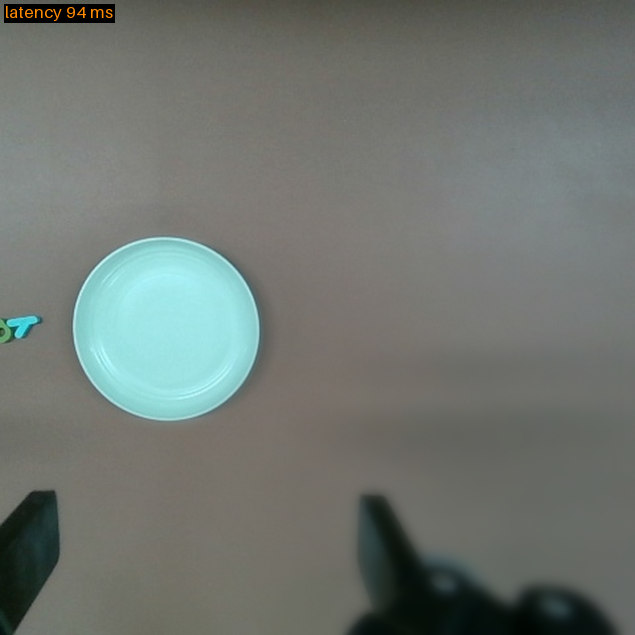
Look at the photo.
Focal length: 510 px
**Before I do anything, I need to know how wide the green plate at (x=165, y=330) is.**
20.1 cm

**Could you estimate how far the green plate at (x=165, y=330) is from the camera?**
56.5 cm

